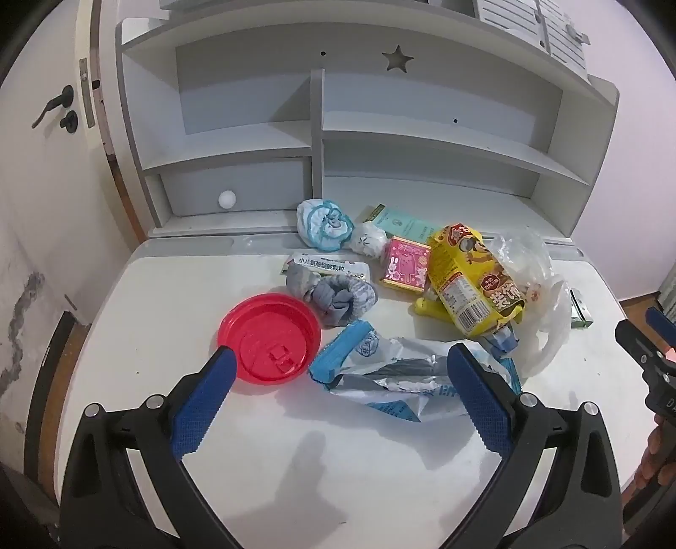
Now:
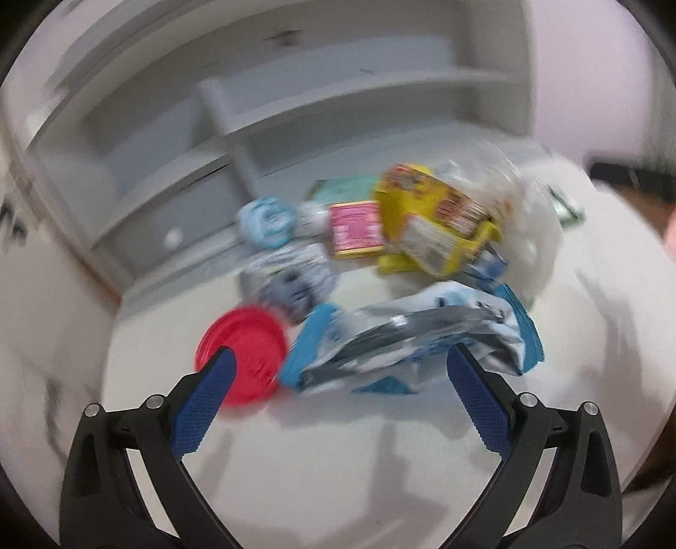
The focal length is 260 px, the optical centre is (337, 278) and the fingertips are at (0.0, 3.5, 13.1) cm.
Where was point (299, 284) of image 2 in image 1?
[345, 295]
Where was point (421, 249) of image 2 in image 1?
[458, 306]
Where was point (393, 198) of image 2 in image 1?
[448, 253]
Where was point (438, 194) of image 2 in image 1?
[487, 266]
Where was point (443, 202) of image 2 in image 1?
[490, 275]
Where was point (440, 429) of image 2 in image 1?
[421, 458]
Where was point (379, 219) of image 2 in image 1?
[426, 264]
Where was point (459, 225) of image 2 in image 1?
[497, 299]
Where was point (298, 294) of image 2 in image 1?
[341, 303]
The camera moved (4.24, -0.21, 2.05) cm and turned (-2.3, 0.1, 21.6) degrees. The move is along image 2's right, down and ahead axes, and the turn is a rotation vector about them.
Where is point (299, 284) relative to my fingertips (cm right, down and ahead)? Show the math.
Match in image 1: (345, 295)
Lens distortion: small
With the camera's turn undone = (345, 295) rotated by (2.3, -0.1, -21.6) degrees = (348, 281)
Parallax in x = 348 − 299 = 49 px
Pixels from centre = 348 − 337 = 11 px
Depth = (focal length × move right − pixels from centre × move ahead) ÷ parallax = (260 × 4.24 − 11 × 2.05) ÷ 49 = (1102.4 − 22.55) ÷ 49 = 1079.85 ÷ 49 = 22.0 cm
Right of the camera = (x − centre x) × depth ÷ focal length = (299 − 337) × 22.0 ÷ 260 = -3.2 cm
Down from the camera = (y − centre y) × depth ÷ focal length = (284 − 278) × 22.0 ÷ 260 = 0.5 cm
From the fingertips = (right, down, depth) − fingertips = (-3.2, 0.5, 22.0) − (0.0, 3.5, 13.1) = (-3.2, -3.0, 8.9) cm
Between the fingers? no
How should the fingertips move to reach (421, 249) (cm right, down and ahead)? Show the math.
Match in image 1: (458, 306)
Lens distortion: too large to triangulate
Depth by eye ≈ 19.3 cm
Right of the camera ≈ 6.4 cm
Down from the camera ≈ -2.3 cm
From the fingertips = (right, down, depth) − fingertips = (6.4, -2.3, 19.3) − (0.0, 3.5, 13.1) = (6.4, -5.8, 6.2) cm
Between the fingers? no
